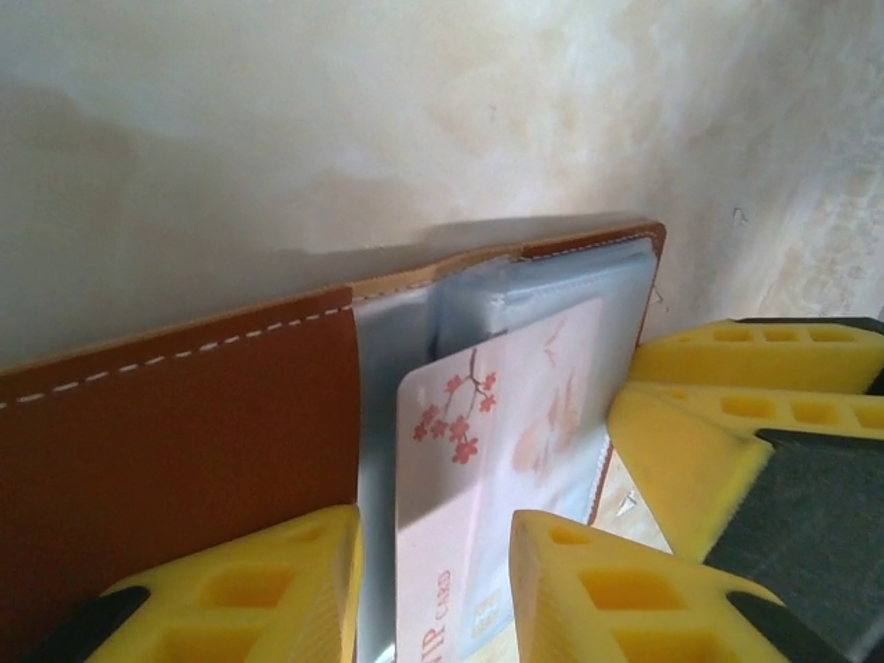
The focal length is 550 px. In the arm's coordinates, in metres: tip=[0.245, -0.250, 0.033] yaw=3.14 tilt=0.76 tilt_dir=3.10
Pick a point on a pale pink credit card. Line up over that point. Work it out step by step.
Pale pink credit card: pixel (484, 456)
Spot straight below the gripper: (420, 520)
Offset right in the picture ≈ 0.016 m
Offset up in the picture ≈ 0.006 m
Picture right, in the arm's axes = (cos(yaw), sin(yaw)) = (cos(3.14), sin(3.14)) = (-1.000, 0.002)
Picture up, in the arm's axes = (-sin(yaw), cos(yaw)) = (-0.002, -1.000)
Move = offset right × picture right + offset up × picture up = 0.016 × (-1.000, 0.002) + 0.006 × (-0.002, -1.000) = (-0.016, -0.006) m
Target = tip + move = (0.245, -0.250) + (-0.016, -0.006) = (0.229, -0.256) m
Length of the move = √((-0.016)² + (-0.006)²) = 0.017 m
Lined up already (within 0.02 m)? 0.017 < 0.02, so yes
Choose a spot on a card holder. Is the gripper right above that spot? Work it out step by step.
Card holder: pixel (180, 428)
Spot straight below the gripper: (420, 520)
Offset right in the picture ≈ -0.032 m
Offset up in the picture ≈ 0.031 m
Picture right, in the arm's axes = (cos(yaw), sin(yaw)) = (cos(3.14), sin(3.14)) = (-1.000, 0.002)
Picture up, in the arm's axes = (-sin(yaw), cos(yaw)) = (-0.002, -1.000)
Move = offset right × picture right + offset up × picture up = -0.032 × (-1.000, 0.002) + 0.031 × (-0.002, -1.000) = (0.032, -0.031) m
Target = tip + move = (0.245, -0.250) + (0.032, -0.031) = (0.277, -0.281) m
Length of the move = √(0.032² + (-0.031)²) = 0.045 m
Lined up (within 0.02 m)? 0.045 ≥ 0.02, so no
